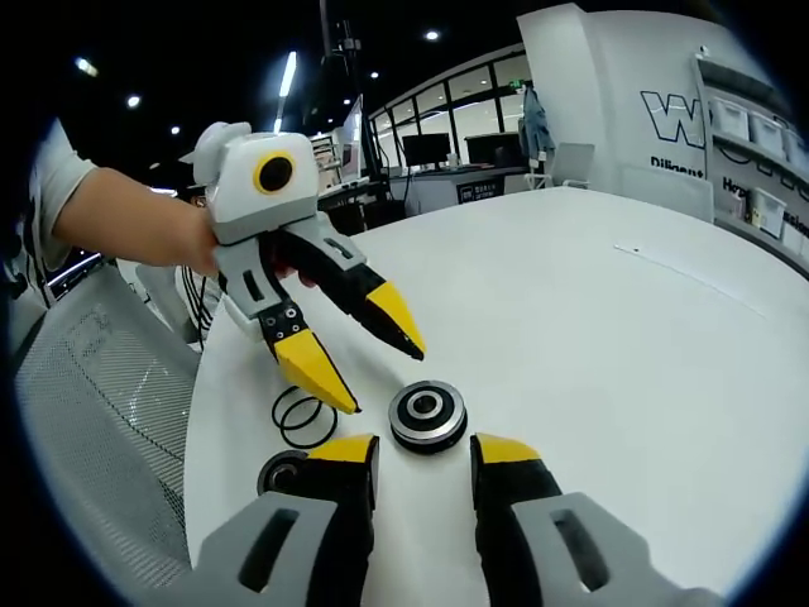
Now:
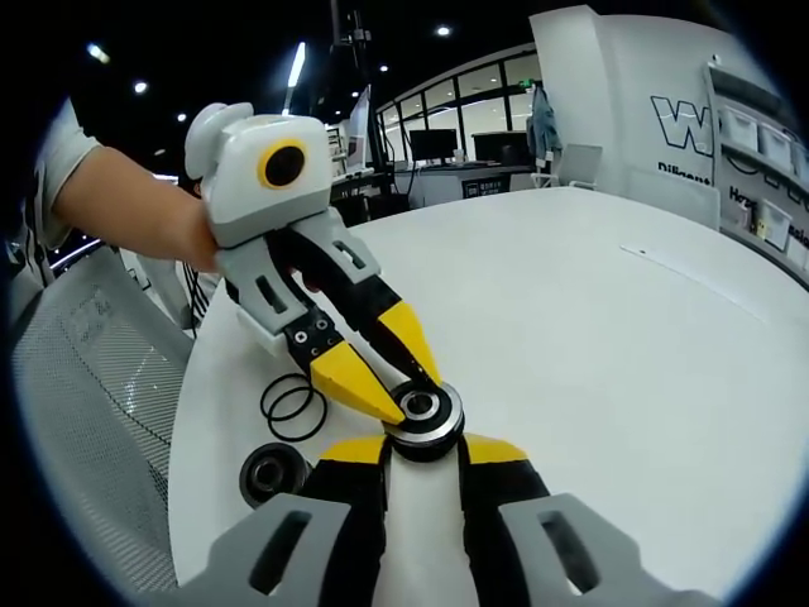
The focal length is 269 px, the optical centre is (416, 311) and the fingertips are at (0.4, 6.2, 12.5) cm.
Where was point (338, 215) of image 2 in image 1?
[326, 217]
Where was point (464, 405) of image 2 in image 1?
[465, 403]
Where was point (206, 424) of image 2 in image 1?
[218, 434]
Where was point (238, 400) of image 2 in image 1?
[248, 410]
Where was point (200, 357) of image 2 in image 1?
[208, 368]
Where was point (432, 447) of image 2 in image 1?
[436, 445]
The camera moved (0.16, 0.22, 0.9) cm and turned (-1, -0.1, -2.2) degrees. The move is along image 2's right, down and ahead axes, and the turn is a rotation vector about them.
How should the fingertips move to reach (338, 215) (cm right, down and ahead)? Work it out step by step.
In image 1: (326, 217)
Lens distortion: small
Corrected for the turn = (326, 217) rotated by (1, 0.1, 2.2) degrees = (330, 208)
Parallax in x = 330 - 338 = -8 px, too small to triangulate
Depth ≈ 16.4 cm
Right of the camera ≈ -5.2 cm
Down from the camera ≈ -6.3 cm
Offset = (right, down, depth) - fingertips = (-5.2, -6.3, 16.4) - (0.4, 6.2, 12.5) = (-5.6, -12.5, 3.9) cm
Between the fingers? no
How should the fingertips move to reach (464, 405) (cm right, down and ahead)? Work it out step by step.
In image 1: (465, 403)
Lens distortion: small
Corrected for the turn = (465, 403) rotated by (1, 0.1, 2.2) degrees = (462, 400)
Parallax in y = 400 - 405 = -5 px, too small to triangulate
Depth ≈ 14.5 cm
Right of the camera ≈ 2.7 cm
Down from the camera ≈ 5.3 cm
Offset = (right, down, depth) - fingertips = (2.7, 5.3, 14.5) - (0.4, 6.2, 12.5) = (2.3, -0.9, 2.0) cm
Between the fingers? no
